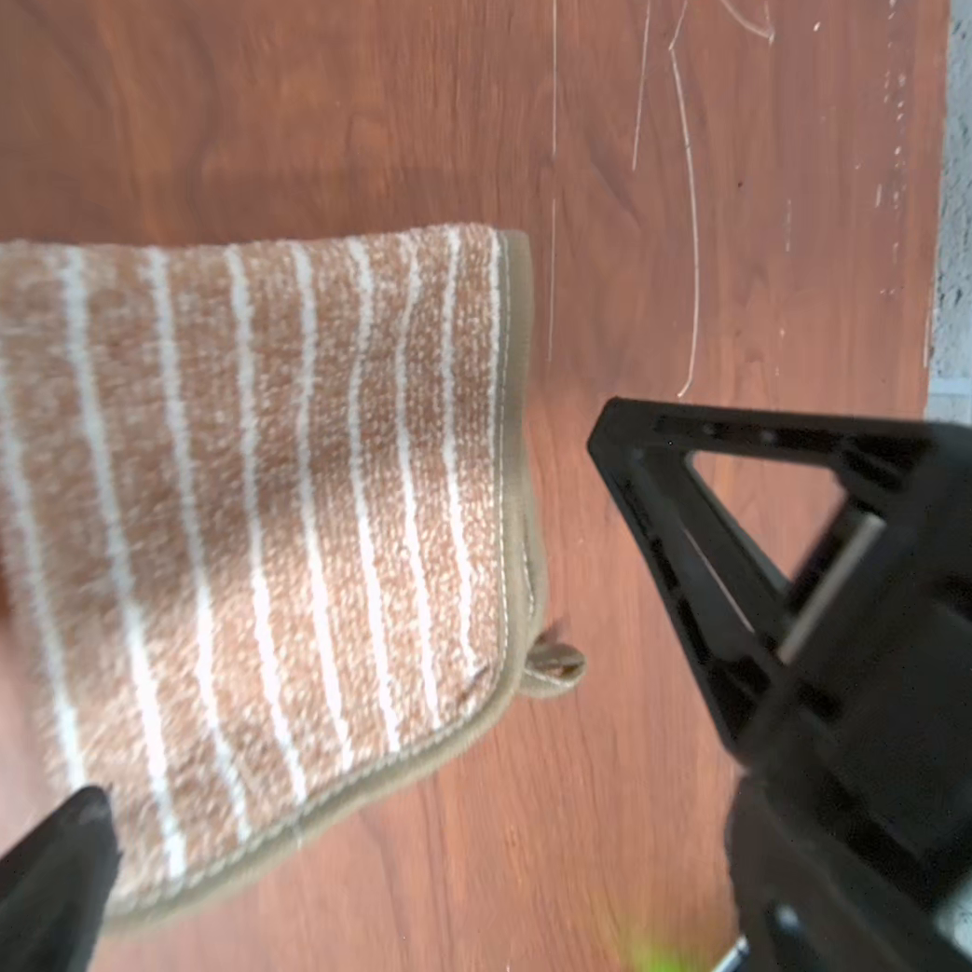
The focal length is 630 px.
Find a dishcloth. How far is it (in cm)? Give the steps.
Location: (242, 499)
Edge pixels: (232, 245), (312, 837)
Size in pixels = sqrt((312 - 232)^2 + (837 - 245)^2) = 597 px
Real size ≈ 13.8 cm
Depth = focal length * real size / size in pixels = 630 * 13.8 / 597 = 14.6 cm
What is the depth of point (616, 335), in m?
0.219
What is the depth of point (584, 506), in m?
0.220
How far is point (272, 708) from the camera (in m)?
0.151
